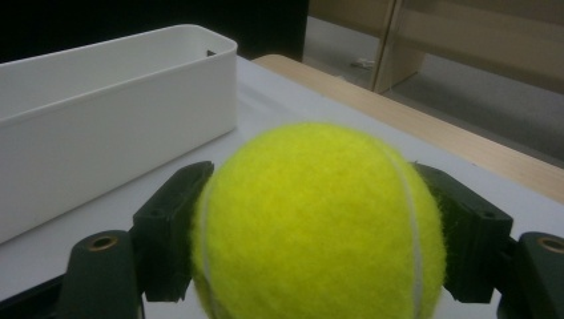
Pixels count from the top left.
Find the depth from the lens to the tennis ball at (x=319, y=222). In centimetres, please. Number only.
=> 5.1
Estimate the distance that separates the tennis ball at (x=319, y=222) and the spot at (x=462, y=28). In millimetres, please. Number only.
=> 1588
